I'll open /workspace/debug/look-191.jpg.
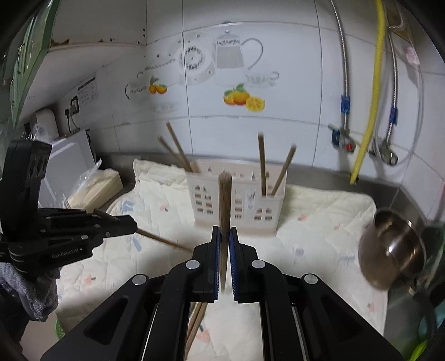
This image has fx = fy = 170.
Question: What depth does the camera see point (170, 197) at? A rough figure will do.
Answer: 49cm

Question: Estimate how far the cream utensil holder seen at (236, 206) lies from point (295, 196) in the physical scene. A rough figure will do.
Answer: 17cm

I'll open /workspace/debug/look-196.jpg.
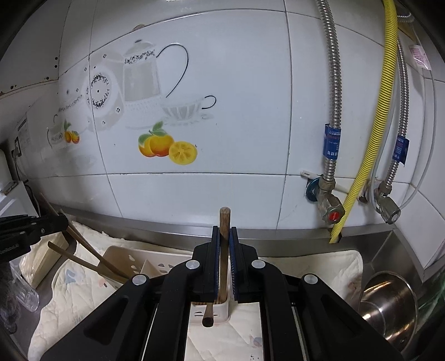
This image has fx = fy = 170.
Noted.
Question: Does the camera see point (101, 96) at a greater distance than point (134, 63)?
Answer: yes

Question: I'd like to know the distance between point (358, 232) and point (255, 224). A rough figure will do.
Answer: 22cm

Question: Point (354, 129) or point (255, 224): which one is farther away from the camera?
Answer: point (255, 224)

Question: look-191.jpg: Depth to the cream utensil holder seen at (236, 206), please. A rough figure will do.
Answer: 33cm

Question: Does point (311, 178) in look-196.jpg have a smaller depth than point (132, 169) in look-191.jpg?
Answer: yes

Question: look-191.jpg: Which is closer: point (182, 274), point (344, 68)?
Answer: point (182, 274)

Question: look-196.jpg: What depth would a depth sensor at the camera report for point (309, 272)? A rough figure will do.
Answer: 28cm

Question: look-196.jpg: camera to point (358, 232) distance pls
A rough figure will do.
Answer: 26cm

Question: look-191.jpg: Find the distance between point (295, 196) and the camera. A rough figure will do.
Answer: 41cm

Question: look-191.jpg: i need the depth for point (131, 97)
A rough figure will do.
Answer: 43cm

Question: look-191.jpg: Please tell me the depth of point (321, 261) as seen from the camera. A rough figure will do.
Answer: 29cm

